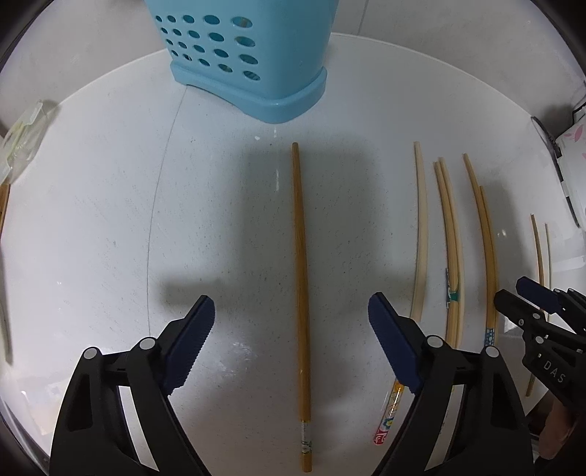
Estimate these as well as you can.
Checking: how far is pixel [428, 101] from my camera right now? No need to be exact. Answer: About 18 centimeters
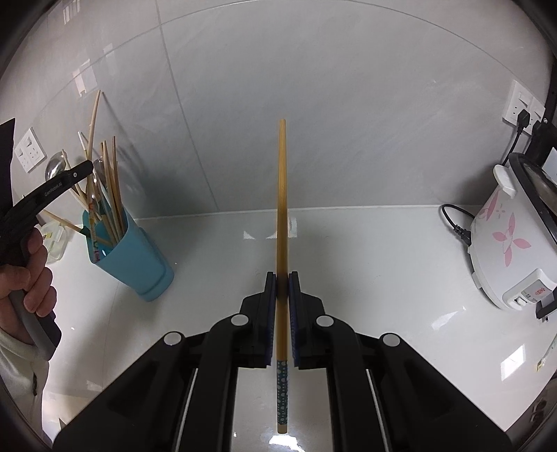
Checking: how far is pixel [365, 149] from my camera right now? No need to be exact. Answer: About 29 centimeters
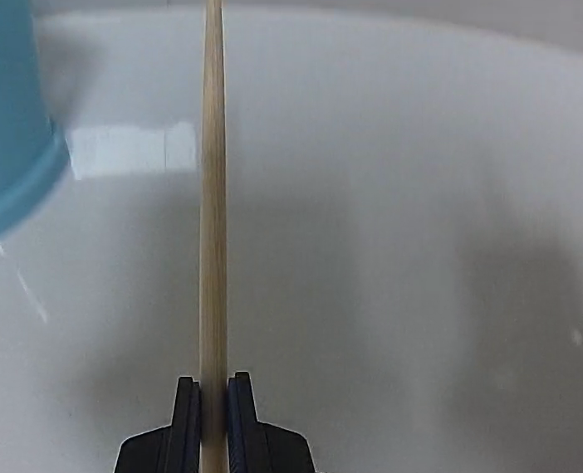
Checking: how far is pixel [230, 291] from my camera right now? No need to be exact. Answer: About 25 centimeters
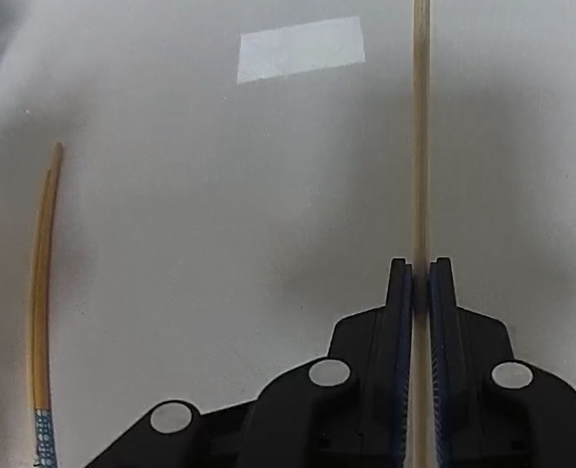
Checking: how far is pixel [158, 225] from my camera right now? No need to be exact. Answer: About 27 centimeters
